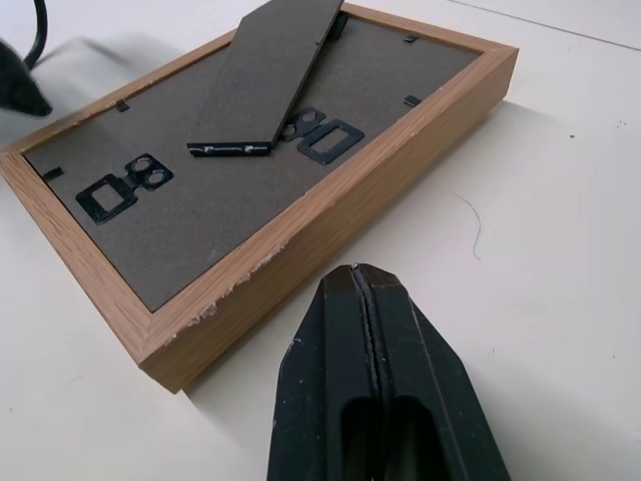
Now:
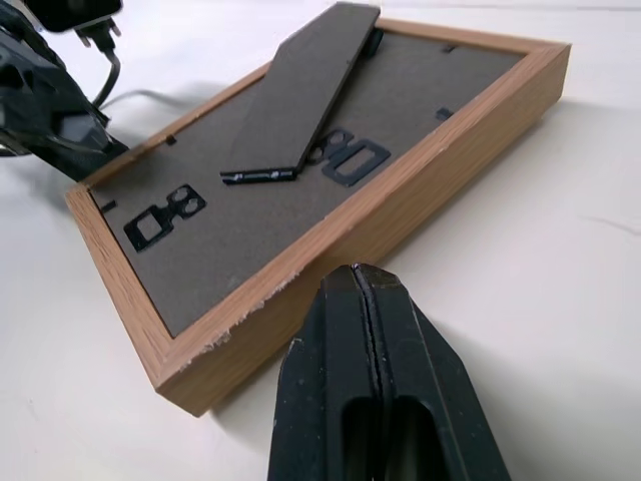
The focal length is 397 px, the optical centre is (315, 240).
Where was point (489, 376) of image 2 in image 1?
hidden
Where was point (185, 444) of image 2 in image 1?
[89, 324]
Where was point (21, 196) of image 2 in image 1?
out of view
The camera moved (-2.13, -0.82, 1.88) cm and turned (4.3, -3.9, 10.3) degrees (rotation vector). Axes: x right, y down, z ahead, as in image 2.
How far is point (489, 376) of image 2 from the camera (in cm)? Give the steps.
Same point in image 1: hidden, so can't triangulate
Depth by eye ≈ 10.0 cm
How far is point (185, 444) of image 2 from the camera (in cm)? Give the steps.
Same point in image 1: (89, 324)
Lens distortion: small
Without the rotation = (89, 324) rotated by (-4.3, 3.9, -10.3) degrees = (140, 389)
Disparity in y = 389 - 444 = -55 px
Pixels from centre = 389 - 240 = 149 px
Depth = (focal length · move down - pixels from centre · move ahead) / disparity = (397 · (-0.82) - 149 · 1.88) / (-55) = (-325.54 - 280.12) / (-55) = -605.66 / (-55) = 11.0 cm
